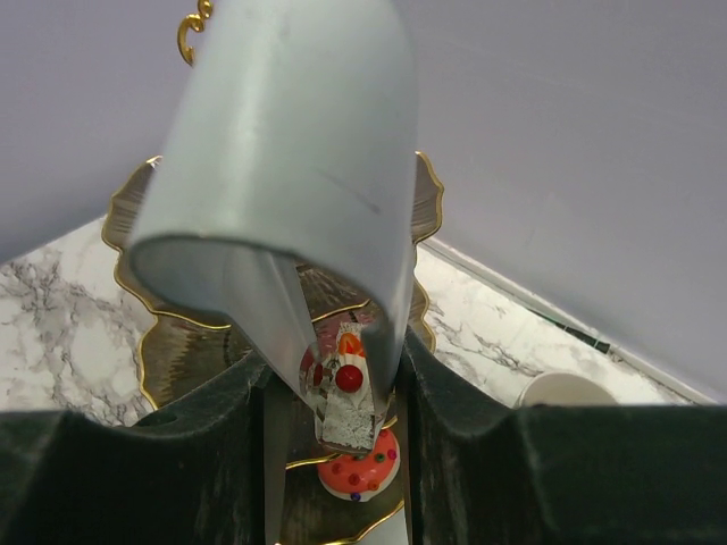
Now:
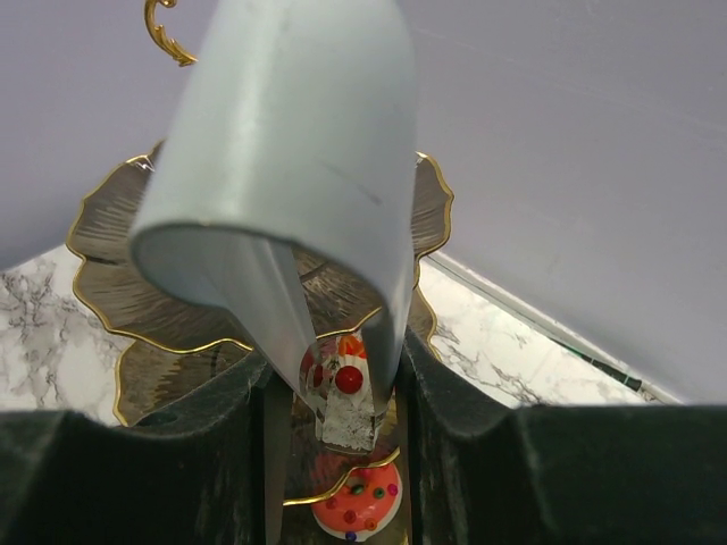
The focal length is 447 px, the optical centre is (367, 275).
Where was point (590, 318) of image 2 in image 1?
[563, 289]
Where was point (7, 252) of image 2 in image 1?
[13, 242]
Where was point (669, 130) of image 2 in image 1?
[626, 113]
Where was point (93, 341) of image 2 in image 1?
[103, 322]
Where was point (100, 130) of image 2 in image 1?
[98, 123]
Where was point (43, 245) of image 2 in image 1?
[48, 235]
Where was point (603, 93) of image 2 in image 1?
[568, 81]
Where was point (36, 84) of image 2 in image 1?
[37, 80]
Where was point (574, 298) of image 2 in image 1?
[548, 271]
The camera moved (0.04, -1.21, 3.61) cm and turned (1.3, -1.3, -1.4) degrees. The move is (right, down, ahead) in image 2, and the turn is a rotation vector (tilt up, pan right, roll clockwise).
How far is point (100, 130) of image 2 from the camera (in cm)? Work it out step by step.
Same point in image 1: (98, 123)
Lens distortion: small
With the camera's turn undone = (98, 123) rotated by (-1.3, 1.3, 1.4) degrees = (117, 130)
Shift in x = 117 - 100 = 17 px
Pixels from centre = 117 - 367 = -250 px
Depth = (focal length × move right - pixels from centre × move ahead) / shift = (447 × 0.04 - (-250) × 3.61) / 17 = (17.88 - (-902.5)) / 17 = 920.38 / 17 = 54.1 cm
